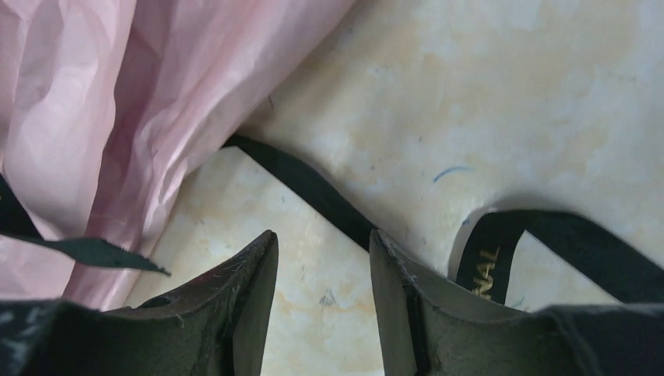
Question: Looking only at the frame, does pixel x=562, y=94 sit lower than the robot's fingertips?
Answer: No.

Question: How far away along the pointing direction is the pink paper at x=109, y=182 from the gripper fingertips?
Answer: 0.041 m.

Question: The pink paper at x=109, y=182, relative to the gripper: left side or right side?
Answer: Left.

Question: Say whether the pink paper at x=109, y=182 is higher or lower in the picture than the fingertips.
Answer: Higher.

